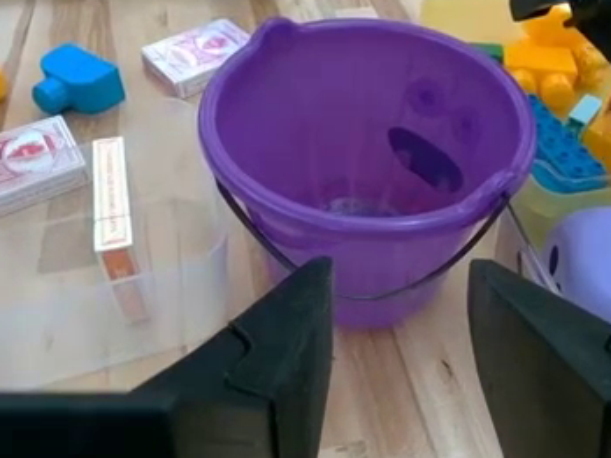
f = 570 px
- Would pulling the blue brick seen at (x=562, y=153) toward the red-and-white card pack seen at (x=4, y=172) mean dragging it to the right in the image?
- no
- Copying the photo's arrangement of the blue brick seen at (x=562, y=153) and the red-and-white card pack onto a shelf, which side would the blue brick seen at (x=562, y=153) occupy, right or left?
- right
